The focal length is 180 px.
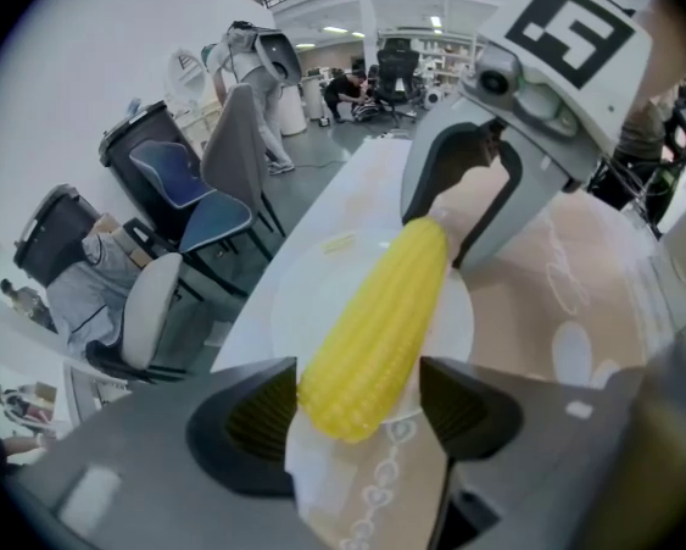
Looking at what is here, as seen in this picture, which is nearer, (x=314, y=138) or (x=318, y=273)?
(x=318, y=273)

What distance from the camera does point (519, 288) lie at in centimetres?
12.3

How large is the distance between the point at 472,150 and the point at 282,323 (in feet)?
0.667

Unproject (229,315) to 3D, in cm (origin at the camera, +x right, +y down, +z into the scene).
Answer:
(-61.9, 22.1, 91.6)

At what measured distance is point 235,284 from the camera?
1005 mm

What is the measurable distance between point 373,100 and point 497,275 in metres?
3.194

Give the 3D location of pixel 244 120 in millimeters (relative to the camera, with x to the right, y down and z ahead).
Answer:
(-299, -450, 406)

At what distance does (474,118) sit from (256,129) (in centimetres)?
73.9

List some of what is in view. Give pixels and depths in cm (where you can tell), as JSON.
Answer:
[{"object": "plate", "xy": [291, 312], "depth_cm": 14.6}, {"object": "cob", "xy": [375, 317]}]

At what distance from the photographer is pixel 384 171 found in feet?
0.765

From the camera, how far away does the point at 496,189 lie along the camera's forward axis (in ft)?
0.630

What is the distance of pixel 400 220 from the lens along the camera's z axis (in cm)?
18.3

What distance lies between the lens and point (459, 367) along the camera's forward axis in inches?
2.41

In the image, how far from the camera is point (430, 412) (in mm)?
71

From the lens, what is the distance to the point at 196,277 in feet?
3.570

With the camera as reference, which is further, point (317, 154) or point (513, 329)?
point (317, 154)

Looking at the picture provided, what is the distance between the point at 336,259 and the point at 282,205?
1.356m
